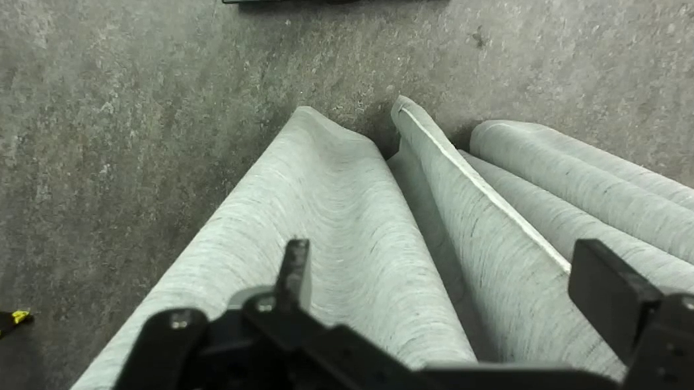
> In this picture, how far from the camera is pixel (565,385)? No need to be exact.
I'd say 0.09 m.
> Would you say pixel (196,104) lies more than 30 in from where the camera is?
Yes
